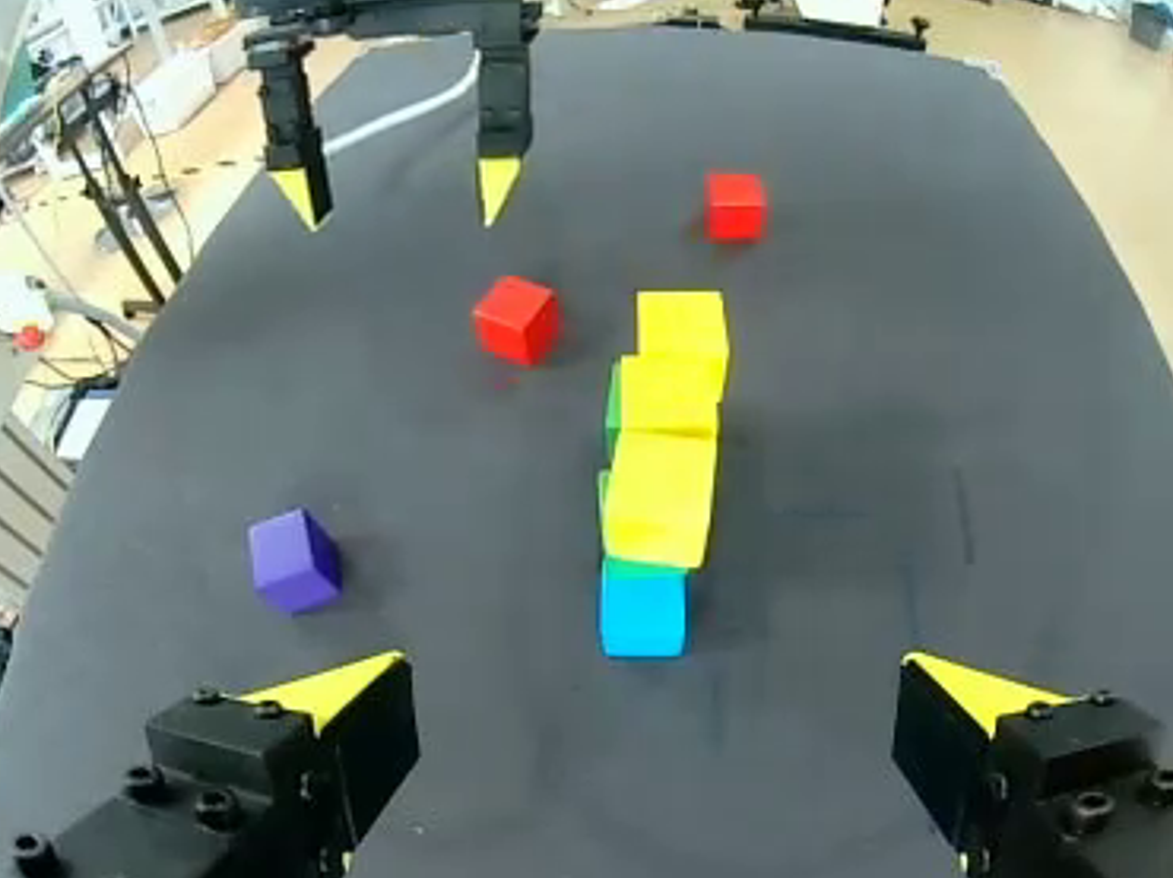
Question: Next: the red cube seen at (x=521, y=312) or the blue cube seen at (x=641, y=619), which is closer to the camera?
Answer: The blue cube.

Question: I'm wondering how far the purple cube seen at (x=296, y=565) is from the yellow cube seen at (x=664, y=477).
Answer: Approximately 0.158 metres.

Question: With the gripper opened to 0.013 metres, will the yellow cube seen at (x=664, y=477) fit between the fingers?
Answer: No.

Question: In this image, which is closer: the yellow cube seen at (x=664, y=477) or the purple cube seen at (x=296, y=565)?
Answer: The yellow cube.

